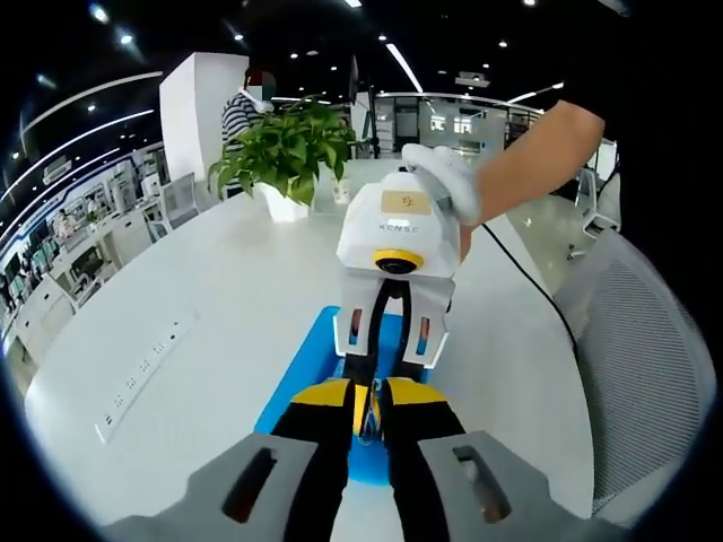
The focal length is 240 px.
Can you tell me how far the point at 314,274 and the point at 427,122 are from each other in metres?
5.992

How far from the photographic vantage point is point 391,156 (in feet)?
17.821

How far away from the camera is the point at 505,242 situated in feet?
1.575

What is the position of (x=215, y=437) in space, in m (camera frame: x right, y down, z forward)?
(-0.159, 0.174, 0.167)

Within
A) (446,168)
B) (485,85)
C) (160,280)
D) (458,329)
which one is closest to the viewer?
(446,168)

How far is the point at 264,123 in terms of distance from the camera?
0.499 meters

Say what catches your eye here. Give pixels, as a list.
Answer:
- mesh chair (644, 361)

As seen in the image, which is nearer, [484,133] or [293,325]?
[293,325]

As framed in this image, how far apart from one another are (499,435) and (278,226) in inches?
25.63

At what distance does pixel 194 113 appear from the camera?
183.8 centimetres

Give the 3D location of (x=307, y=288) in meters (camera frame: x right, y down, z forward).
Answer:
(-0.095, 0.027, 0.381)

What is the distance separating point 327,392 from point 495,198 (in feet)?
0.734

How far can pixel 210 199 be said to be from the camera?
2156 mm

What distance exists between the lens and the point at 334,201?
2.470ft

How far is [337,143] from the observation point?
0.513 meters

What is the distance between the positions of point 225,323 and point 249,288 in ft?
0.293

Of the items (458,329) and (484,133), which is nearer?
(458,329)

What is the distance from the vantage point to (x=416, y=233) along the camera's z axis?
4.35 inches
